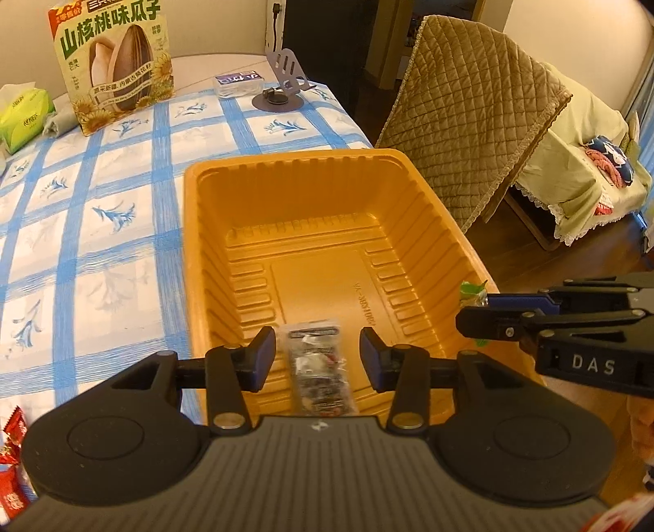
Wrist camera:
Operator: Pixel (86, 210): how much farther than the grey-and-white snack packet at (321, 368)?
A) 3.4 in
B) 0.9 in
C) 1.7 in
Robot: A) 3.4 in
Operator: depth from camera for the worktop at (102, 197)
A) 5.7 in
B) 2.8 in
C) 11.8 in
Robot: C) 11.8 in
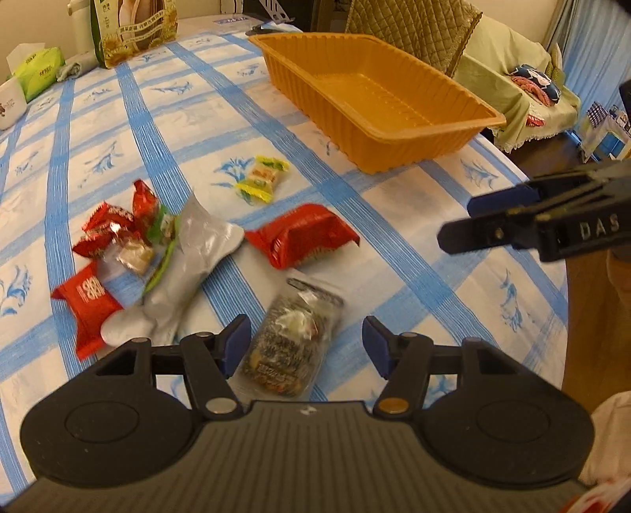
Operator: depth from camera for the patterned packet at (290, 347)
A) 5.9 in
B) 15.3 in
C) 24.7 in
D) 9.5 in
Robot: A) 5.9 in
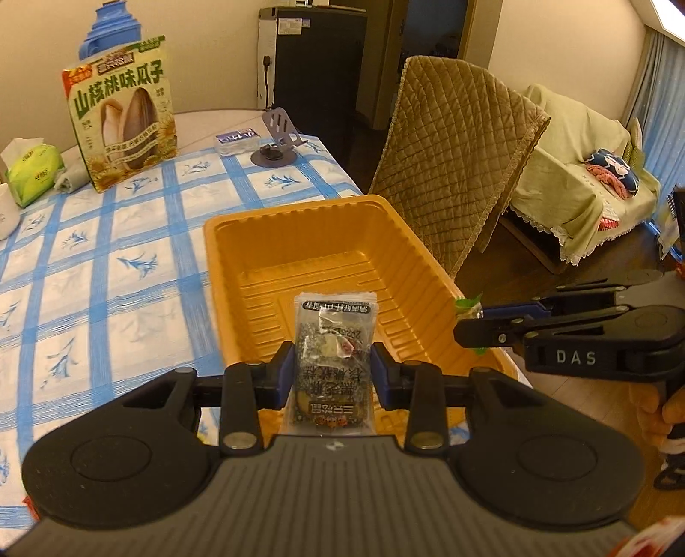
Operator: depth from camera for the phone stand at (276, 142)
A) 10.4 in
B) 20.1 in
C) 38.7 in
Robot: B) 20.1 in
